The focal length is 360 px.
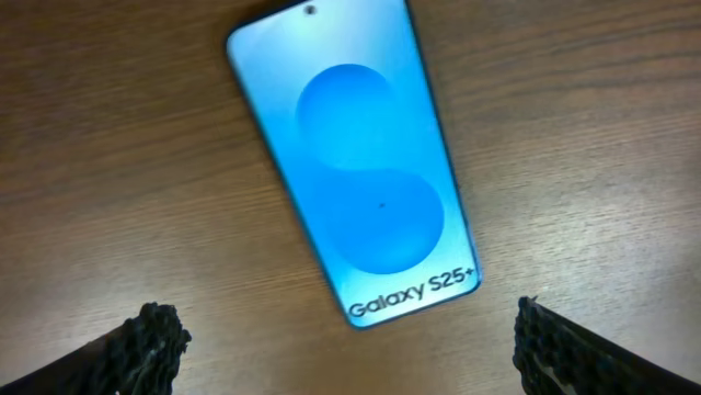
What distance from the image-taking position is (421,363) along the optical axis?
0.214m

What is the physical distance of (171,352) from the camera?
0.091m

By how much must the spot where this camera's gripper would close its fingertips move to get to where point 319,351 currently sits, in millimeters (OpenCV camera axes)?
(-17, 54, 109)

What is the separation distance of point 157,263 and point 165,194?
0.038 m

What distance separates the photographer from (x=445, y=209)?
0.172 meters

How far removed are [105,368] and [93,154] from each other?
12.8cm

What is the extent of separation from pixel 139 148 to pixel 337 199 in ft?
0.304

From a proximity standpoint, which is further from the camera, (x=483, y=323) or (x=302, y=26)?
(x=483, y=323)

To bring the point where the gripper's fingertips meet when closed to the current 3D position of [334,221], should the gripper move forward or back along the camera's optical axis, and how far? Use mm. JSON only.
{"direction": "forward", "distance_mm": 75}

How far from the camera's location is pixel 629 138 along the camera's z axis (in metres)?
0.178

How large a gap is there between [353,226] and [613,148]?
0.453 ft

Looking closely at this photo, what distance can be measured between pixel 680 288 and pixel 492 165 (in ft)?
0.494

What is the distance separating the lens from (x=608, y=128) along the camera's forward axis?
0.175 m

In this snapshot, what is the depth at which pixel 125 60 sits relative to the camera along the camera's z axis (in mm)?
148

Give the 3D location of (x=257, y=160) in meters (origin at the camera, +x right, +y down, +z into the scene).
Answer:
(-0.043, -0.018, 0.166)

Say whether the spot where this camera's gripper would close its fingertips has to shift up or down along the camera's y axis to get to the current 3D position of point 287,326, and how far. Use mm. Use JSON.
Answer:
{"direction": "down", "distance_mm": 37}

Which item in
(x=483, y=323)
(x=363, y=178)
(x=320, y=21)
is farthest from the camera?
(x=483, y=323)

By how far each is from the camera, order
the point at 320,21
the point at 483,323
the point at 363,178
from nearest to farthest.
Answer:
the point at 320,21, the point at 363,178, the point at 483,323

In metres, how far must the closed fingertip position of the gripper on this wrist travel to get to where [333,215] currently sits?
0.079

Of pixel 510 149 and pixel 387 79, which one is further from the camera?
pixel 510 149

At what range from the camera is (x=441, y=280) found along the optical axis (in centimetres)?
18.5

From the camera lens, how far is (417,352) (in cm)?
21.1

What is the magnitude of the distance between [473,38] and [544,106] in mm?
48

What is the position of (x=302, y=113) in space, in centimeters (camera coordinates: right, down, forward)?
(-2.1, -3.6, 15.3)

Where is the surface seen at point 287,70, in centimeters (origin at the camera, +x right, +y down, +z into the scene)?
(-2.6, -5.3, 14.7)

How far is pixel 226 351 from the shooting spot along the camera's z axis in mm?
199
